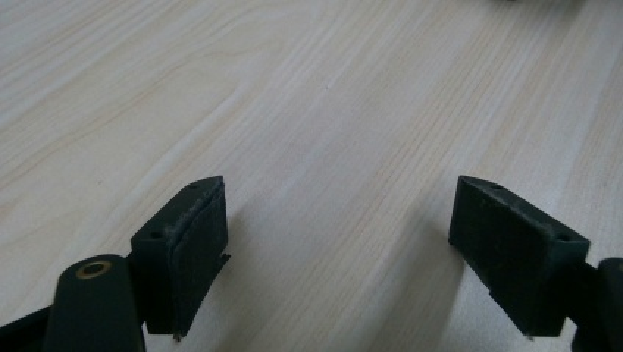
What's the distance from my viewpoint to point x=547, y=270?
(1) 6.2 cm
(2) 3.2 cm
(1) 6.2 cm
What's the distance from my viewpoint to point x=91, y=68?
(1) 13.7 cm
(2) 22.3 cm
(1) 13.7 cm
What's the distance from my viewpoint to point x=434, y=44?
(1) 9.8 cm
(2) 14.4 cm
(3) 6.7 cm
(2) 14.4 cm
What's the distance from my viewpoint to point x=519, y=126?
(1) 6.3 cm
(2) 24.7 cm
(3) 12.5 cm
(3) 12.5 cm
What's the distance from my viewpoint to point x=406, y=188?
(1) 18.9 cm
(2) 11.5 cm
(2) 11.5 cm
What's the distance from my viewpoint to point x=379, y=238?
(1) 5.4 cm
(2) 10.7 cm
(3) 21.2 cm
(2) 10.7 cm
